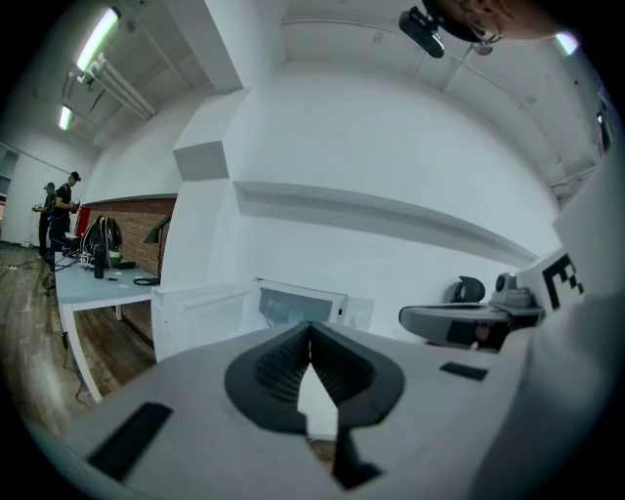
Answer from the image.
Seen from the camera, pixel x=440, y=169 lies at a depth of sixty-six centimetres.
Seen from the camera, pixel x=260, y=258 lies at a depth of eighty-two centimetres.
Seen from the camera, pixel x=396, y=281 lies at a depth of seventy-seven centimetres.
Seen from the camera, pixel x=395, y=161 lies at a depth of sixty-eight centimetres.
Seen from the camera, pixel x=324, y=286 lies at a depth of seventy-eight centimetres.
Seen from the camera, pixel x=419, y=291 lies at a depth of seventy-five centimetres.
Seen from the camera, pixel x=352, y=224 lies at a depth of eighty-one centimetres.
